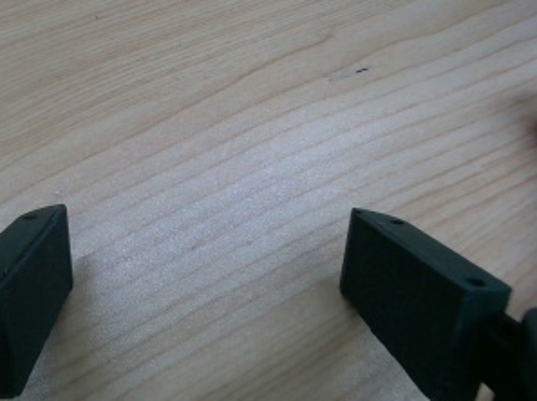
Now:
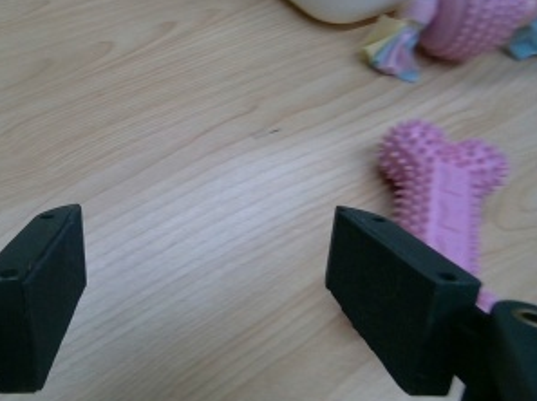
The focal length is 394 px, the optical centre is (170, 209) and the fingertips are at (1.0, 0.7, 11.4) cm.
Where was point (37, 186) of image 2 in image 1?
out of view
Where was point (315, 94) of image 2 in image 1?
[423, 18]
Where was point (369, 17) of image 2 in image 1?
out of view
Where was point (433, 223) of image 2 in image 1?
out of view
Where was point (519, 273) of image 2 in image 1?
out of view
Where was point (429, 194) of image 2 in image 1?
out of view
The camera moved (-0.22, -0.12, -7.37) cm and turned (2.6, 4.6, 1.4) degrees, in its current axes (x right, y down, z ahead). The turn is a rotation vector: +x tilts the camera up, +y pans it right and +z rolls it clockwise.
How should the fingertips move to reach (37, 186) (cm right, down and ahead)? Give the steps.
In image 1: out of view, so can't triangulate
Estimated depth ~ 19.5 cm
Right of the camera = (x - centre x) * depth / focal length = (37 - 170) * 19.5 / 394 = -6.6 cm
Down from the camera = (y - centre y) * depth / focal length = (186 - 209) * 19.5 / 394 = -1.1 cm
Offset = (right, down, depth) - fingertips = (-6.6, -1.1, 19.5) - (1.0, 0.7, 11.4) = (-7.6, -1.8, 8.1) cm
Is that point where the fingertips would close? no
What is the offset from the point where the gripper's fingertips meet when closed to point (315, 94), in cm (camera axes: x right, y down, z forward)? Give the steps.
In image 1: (423, 18)
Lens distortion: small
With the camera's turn undone = (423, 18) rotated by (-2.6, -4.6, -1.4) degrees = (372, 42)
Disparity in x = 372 - 315 = 57 px
Pixels from centre = 372 - 170 = 202 px
Depth = (focal length * move right - pixels from centre * move ahead) / disparity = (394 * (-0.22) - 202 * (-7.37)) / 57 = (-86.68 - (-1488.74)) / 57 = 1402.06 / 57 = 24.6 cm
Right of the camera = (x - centre x) * depth / focal length = (315 - 170) * 24.6 / 394 = 9.1 cm
Down from the camera = (y - centre y) * depth / focal length = (94 - 209) * 24.6 / 394 = -7.2 cm
Offset = (right, down, depth) - fingertips = (9.1, -7.2, 24.6) - (1.0, 0.7, 11.4) = (8.1, -7.9, 13.2) cm
Is that point where the fingertips would close? no
